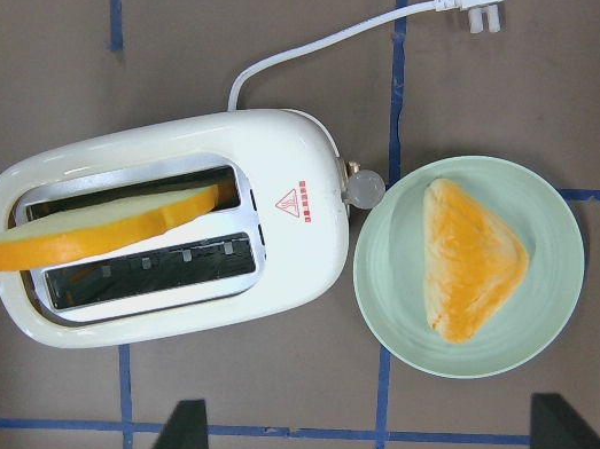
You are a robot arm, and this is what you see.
[request] Give me the range from the camera to the spot at pixel x=100, y=341.
[reply] 33.7 cm.
[request] Give me the range from the camera to the spot at pixel x=586, y=322.
[reply] 47.5 cm.
[request] Give me the range from the camera to the spot at pixel x=217, y=157.
[reply] 31.5 cm.
[request] Give me the range from the camera to the spot at pixel x=32, y=78.
[reply] 46.8 cm.
[request] Give me the range from the camera to the spot at pixel x=582, y=148.
[reply] 44.7 cm.
[request] Give me the range from the camera to the spot at pixel x=238, y=245.
[reply] 38.7 cm.
[request] how far apart the spot at pixel x=238, y=245 and the spot at pixel x=545, y=152
[reply] 27.7 cm.
[request] What's the z-distance of the spot at pixel x=545, y=152 from the camera?
[reply] 45.0 cm.
